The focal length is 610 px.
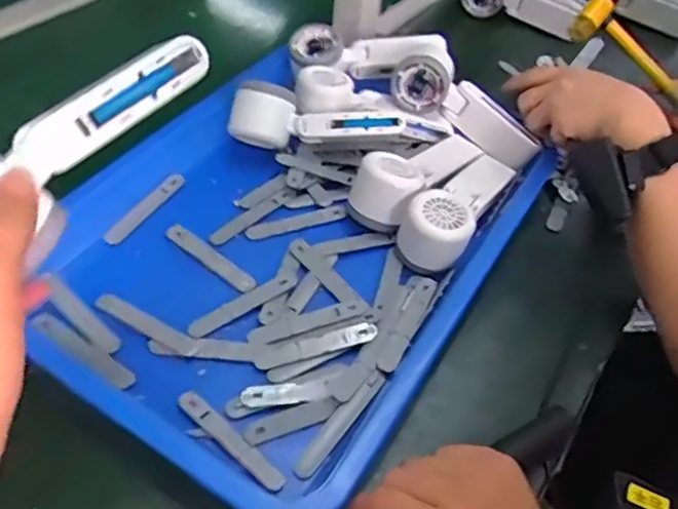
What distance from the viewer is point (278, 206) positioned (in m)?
0.576

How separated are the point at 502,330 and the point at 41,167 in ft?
1.197

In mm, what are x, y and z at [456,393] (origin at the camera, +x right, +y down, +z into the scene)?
(89, 105, 464)

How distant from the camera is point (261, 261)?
52.7 centimetres

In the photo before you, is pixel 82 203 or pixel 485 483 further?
pixel 82 203

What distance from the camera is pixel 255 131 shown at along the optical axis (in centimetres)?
58.5

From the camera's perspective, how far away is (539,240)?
1.909ft

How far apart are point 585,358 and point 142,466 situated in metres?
0.342

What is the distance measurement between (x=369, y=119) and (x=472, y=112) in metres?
0.116

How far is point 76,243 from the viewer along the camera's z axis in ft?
1.706

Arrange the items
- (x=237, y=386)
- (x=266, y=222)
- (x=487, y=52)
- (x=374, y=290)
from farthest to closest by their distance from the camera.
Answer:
(x=487, y=52), (x=266, y=222), (x=374, y=290), (x=237, y=386)

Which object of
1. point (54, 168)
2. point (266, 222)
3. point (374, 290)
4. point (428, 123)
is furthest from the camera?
point (428, 123)

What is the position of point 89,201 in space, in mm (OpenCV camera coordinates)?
(-223, -47, 551)

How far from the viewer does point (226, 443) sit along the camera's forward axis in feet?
1.373

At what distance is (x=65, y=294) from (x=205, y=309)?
0.110 metres

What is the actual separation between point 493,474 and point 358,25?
568 millimetres

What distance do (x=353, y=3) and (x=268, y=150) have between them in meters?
0.244

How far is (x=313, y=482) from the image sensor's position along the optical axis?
40.0 centimetres

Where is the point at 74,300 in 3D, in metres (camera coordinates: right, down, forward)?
(-0.208, 0.036, 0.482)

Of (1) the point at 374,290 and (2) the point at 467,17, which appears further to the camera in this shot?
(2) the point at 467,17

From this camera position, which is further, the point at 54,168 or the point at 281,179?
the point at 281,179

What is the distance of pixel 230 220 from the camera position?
559 mm

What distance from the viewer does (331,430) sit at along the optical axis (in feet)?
1.414
